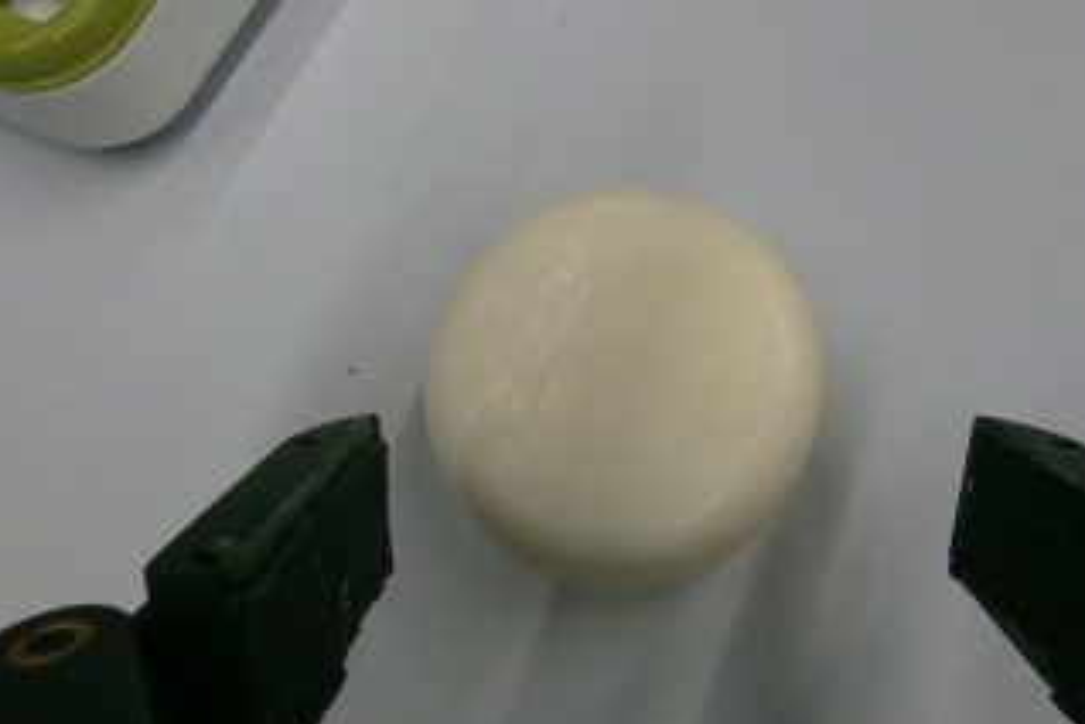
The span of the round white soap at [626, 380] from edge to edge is 6 centimetres.
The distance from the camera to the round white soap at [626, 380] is 12 centimetres.
